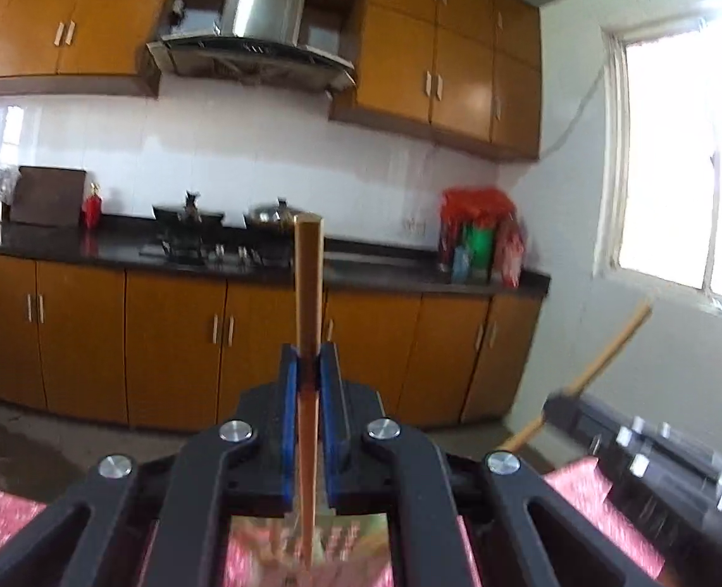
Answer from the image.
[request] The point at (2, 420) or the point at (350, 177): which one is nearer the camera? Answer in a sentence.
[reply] Of the two, the point at (2, 420) and the point at (350, 177), the one nearest the camera is the point at (2, 420).
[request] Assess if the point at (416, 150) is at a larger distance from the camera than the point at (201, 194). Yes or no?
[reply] yes
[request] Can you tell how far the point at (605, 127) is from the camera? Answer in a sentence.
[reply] From where the picture was taken, the point at (605, 127) is about 1.50 m away.
